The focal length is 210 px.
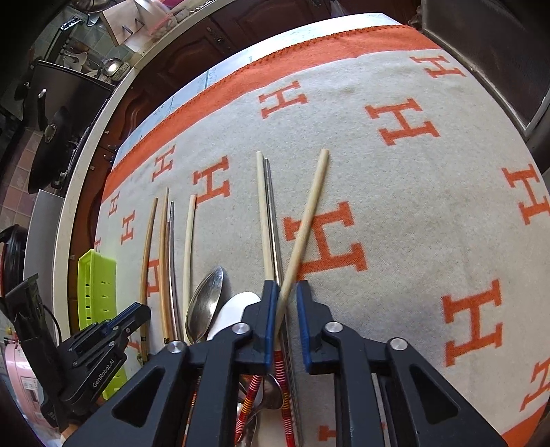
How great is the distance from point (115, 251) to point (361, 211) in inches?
13.44

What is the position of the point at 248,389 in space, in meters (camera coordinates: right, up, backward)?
(-0.022, -0.096, -0.105)

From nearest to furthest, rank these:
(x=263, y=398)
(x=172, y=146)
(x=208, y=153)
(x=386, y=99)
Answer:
(x=263, y=398) → (x=386, y=99) → (x=208, y=153) → (x=172, y=146)

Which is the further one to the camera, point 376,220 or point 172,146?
point 172,146

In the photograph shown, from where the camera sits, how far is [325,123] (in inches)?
5.83

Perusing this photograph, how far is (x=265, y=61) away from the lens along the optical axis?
0.206 metres

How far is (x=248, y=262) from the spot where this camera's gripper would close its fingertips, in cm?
3.7

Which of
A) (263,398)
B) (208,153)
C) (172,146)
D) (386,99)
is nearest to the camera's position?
(263,398)

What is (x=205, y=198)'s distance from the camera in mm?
180

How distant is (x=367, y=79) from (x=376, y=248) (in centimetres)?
15.3

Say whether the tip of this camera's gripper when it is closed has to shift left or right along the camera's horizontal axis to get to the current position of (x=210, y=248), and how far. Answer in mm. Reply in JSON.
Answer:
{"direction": "left", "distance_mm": 61}

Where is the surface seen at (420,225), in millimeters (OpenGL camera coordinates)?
(81, 6, -107)

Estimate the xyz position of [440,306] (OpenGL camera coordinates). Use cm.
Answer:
(8.9, -4.0, -9.2)

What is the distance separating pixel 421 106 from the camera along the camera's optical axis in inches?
4.64

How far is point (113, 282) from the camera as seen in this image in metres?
0.234

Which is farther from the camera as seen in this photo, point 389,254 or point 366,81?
point 366,81

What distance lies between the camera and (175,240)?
0.187 metres

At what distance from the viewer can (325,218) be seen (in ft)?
0.433

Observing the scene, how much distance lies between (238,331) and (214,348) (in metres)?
0.013

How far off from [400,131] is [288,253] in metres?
0.120

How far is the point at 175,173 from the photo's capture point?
8.45 inches

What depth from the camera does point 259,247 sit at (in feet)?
0.481

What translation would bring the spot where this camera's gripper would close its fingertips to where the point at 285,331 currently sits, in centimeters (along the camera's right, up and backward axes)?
(0.0, -2.4, 0.5)

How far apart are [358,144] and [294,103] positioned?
0.078 metres

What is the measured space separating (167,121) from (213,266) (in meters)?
0.276

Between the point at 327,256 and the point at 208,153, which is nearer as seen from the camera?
the point at 327,256

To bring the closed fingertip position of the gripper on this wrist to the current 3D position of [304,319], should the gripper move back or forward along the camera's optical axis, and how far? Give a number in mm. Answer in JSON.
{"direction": "back", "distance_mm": 44}
